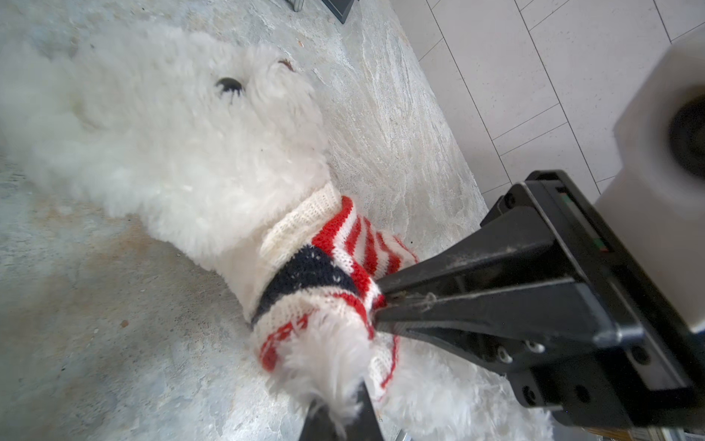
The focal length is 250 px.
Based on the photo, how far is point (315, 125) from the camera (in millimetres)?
128

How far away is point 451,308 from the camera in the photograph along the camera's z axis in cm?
10.2

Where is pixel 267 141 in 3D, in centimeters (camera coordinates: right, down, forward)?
(-3.9, -3.3, 11.3)

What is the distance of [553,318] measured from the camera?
0.090m

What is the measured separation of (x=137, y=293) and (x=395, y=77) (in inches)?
18.83

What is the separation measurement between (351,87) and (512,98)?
38.3 cm

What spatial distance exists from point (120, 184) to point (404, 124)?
1.361 feet

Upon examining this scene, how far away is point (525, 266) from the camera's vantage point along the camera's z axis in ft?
0.389

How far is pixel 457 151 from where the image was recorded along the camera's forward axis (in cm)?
56.0

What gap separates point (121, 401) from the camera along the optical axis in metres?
0.125

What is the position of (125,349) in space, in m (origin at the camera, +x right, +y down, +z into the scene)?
(-0.131, 0.069, 0.133)

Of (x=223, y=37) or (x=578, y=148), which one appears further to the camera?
(x=578, y=148)

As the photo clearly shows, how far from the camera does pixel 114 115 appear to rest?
85mm

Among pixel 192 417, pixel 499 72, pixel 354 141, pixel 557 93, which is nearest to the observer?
pixel 192 417

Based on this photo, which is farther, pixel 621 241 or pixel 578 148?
pixel 578 148

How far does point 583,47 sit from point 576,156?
0.576ft

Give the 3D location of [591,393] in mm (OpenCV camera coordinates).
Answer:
(98, 66, 104)

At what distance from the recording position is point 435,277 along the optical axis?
11.2 centimetres

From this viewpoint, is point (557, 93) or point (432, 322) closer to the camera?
point (432, 322)

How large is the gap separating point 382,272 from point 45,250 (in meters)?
0.183

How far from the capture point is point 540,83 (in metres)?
0.517

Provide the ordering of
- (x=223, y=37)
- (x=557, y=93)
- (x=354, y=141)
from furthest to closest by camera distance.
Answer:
(x=557, y=93)
(x=354, y=141)
(x=223, y=37)

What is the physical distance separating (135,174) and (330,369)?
9.4cm
